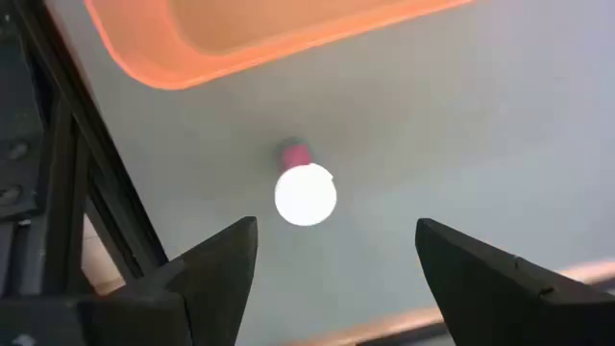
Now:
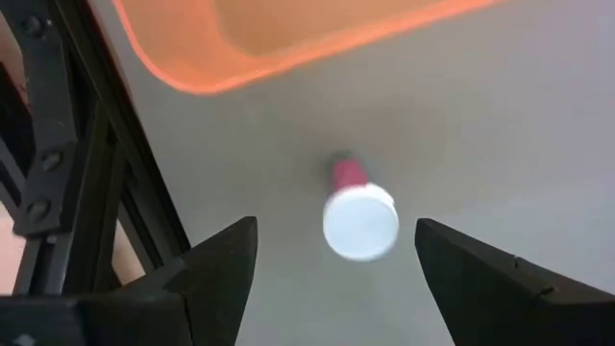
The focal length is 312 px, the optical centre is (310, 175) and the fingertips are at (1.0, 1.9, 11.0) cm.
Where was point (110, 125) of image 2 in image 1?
[73, 118]
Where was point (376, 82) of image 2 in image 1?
[320, 77]
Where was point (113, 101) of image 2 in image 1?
[74, 95]
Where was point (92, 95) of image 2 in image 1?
[54, 89]
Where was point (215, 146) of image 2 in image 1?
[177, 138]
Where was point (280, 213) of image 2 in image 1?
[236, 196]
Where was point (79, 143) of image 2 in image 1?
[46, 134]
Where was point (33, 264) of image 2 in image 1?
[9, 245]
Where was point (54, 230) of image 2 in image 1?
[27, 212]
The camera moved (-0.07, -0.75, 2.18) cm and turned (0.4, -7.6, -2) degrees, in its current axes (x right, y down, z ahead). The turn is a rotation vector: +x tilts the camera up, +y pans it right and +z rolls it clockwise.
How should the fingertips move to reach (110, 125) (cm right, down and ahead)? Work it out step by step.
Same point in image 1: (73, 118)
Lens distortion: small
Without the rotation = (73, 118) rotated by (-0.4, 7.6, 2) degrees = (135, 118)
Shift in x = 135 − 110 = 25 px
Pixels from centre = 135 − 310 = -175 px
Depth = (focal length × move right − pixels from centre × move ahead) ÷ shift = (312 × (-0.07) − (-175) × 2.18) ÷ 25 = (-21.84 − (-381.5)) ÷ 25 = 359.66 ÷ 25 = 14.4 cm
Right of the camera = (x − centre x) × depth ÷ focal length = (110 − 310) × 14.4 ÷ 312 = -9.2 cm
Down from the camera = (y − centre y) × depth ÷ focal length = (125 − 175) × 14.4 ÷ 312 = -2.3 cm
From the fingertips = (right, down, depth) − fingertips = (-9.2, -2.3, 14.4) − (1.0, 1.9, 11.0) = (-10.2, -4.2, 3.4) cm
Between the fingers? no
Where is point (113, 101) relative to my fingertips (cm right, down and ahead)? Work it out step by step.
Same point in image 1: (74, 95)
Lens distortion: small
Without the rotation = (74, 95) rotated by (-0.4, 7.6, 2) degrees = (136, 97)
Shift in x = 136 − 113 = 23 px
Pixels from centre = 136 − 310 = -174 px
Depth = (focal length × move right − pixels from centre × move ahead) ÷ shift = (312 × (-0.07) − (-174) × 2.18) ÷ 23 = (-21.84 − (-379.32)) ÷ 23 = 357.48 ÷ 23 = 15.5 cm
Right of the camera = (x − centre x) × depth ÷ focal length = (113 − 310) × 15.5 ÷ 312 = -9.8 cm
Down from the camera = (y − centre y) × depth ÷ focal length = (101 − 175) × 15.5 ÷ 312 = -3.7 cm
From the fingertips = (right, down, depth) − fingertips = (-9.8, -3.7, 15.5) − (1.0, 1.9, 11.0) = (-10.8, -5.6, 4.5) cm
Between the fingers? no
